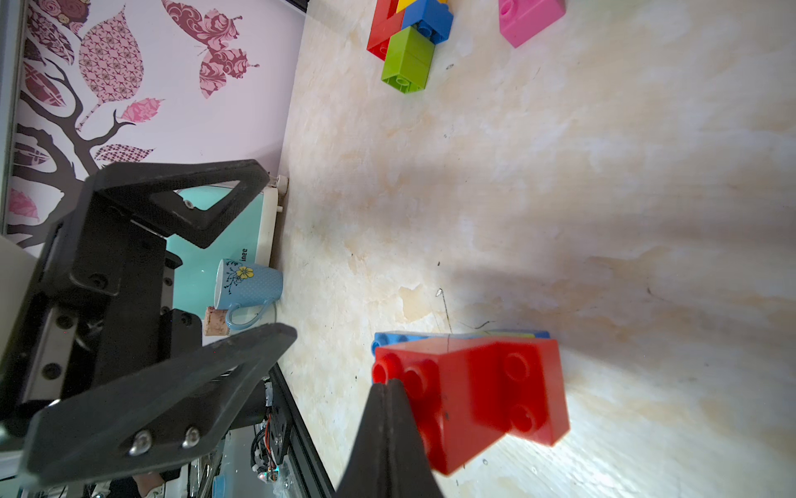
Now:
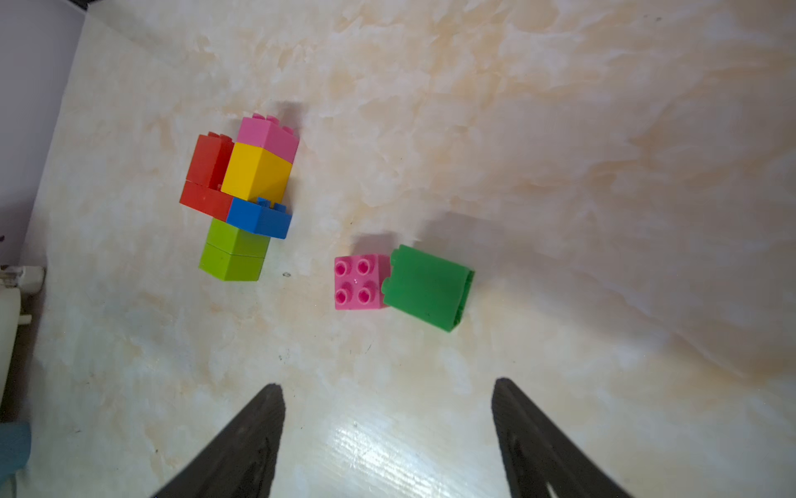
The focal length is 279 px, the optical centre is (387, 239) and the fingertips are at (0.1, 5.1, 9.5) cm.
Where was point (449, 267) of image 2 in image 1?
out of view
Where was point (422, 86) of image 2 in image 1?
out of view
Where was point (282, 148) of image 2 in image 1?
out of view
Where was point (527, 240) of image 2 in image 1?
out of view
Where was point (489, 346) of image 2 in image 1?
out of view
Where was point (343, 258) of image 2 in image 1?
out of view
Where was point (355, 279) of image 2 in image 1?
out of view
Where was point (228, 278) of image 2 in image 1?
[402, 79]
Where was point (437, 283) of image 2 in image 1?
out of view
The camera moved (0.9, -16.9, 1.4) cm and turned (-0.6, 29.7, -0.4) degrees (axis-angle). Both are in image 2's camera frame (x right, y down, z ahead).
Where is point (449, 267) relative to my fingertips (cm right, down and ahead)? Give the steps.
Same point in image 1: out of view, so can't triangulate
Depth: about 14.1 cm
Right of the camera = (x - centre x) * depth / focal length = (449 - 387) * 14.1 / 279 = 3.1 cm
Down from the camera = (y - centre y) * depth / focal length = (267 - 239) * 14.1 / 279 = 1.4 cm
Offset = (right, down, depth) - fingertips = (3.1, 1.4, 14.1) - (0.1, 5.1, 9.5) = (3.0, -3.7, 4.6) cm
Between the fingers? no
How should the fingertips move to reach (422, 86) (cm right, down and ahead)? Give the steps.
Same point in image 1: out of view, so can't triangulate
Depth: about 19.5 cm
Right of the camera: about 2.4 cm
Down from the camera: about -10.0 cm
Offset = (right, down, depth) - fingertips = (2.4, -10.0, 19.5) - (0.1, 5.1, 9.5) = (2.3, -15.1, 10.0) cm
Between the fingers? no
